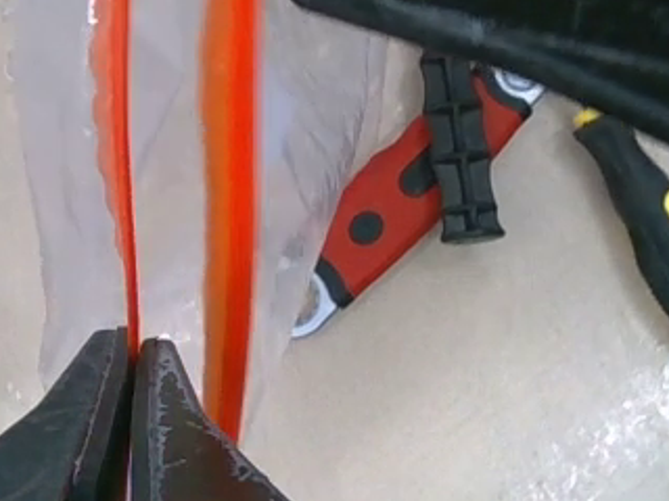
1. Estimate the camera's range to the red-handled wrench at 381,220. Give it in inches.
14.2 in
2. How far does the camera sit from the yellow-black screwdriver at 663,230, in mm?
357 mm
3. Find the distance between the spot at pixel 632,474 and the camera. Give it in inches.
14.7 in
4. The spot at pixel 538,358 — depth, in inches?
14.7 in
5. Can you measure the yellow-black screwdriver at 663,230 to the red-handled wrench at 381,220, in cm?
10.2 cm
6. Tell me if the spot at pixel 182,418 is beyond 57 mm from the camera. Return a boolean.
true
